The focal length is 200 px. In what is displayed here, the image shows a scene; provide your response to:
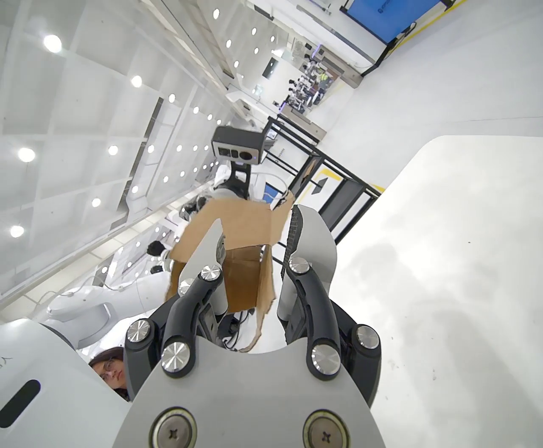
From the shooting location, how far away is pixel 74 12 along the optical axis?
231.6 cm

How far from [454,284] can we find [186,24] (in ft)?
17.87

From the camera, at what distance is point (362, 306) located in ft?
1.40

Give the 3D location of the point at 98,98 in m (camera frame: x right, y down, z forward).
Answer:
(-2.685, -2.009, 3.247)

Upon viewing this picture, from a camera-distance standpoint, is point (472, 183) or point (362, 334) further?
point (472, 183)

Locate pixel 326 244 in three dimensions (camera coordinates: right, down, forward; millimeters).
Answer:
(33, 13, 104)

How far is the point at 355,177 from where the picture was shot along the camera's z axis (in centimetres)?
117.8

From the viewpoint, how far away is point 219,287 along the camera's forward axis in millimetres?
89

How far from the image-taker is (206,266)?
96mm

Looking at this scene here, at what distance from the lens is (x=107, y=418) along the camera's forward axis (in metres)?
0.30

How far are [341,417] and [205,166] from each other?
23.777ft

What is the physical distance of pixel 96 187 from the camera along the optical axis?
410.5cm

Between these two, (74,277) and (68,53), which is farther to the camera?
(74,277)

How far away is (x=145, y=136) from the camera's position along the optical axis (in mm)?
4597

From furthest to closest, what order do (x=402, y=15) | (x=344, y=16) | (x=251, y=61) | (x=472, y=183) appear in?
1. (x=251, y=61)
2. (x=344, y=16)
3. (x=402, y=15)
4. (x=472, y=183)

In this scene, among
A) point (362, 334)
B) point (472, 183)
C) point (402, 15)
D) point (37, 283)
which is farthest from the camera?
point (37, 283)

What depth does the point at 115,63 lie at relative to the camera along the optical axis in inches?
124.41

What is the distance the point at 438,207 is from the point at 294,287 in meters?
0.43

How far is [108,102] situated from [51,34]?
1233 mm

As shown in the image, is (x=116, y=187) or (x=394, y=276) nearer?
(x=394, y=276)

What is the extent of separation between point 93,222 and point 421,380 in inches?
227.64

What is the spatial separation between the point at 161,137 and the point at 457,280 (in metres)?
5.81

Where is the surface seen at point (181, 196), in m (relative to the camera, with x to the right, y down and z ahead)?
(-2.677, -0.770, 6.810)
